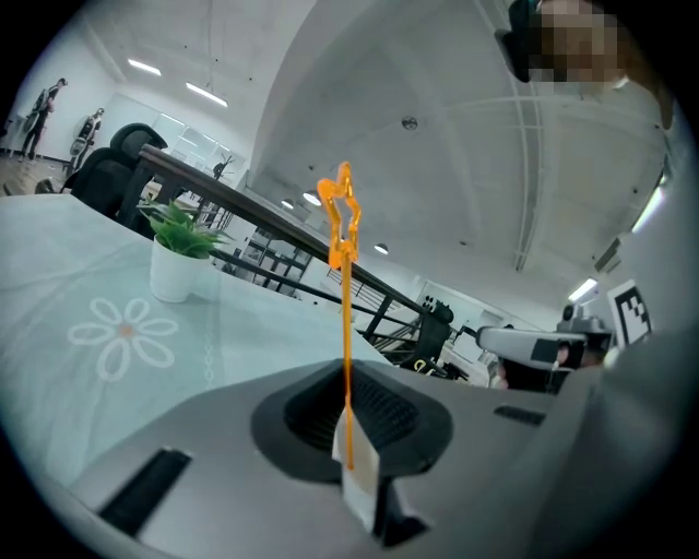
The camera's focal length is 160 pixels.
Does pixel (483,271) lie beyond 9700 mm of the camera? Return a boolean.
false
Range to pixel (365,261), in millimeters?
Somewhere near 6769 mm.
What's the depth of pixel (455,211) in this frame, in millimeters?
Roughly 3407 mm.
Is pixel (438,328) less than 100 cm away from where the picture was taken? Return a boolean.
false
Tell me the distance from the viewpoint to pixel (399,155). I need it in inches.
Depth: 107.5 in.
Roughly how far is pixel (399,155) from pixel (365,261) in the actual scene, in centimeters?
Around 439.6 cm, point to point.
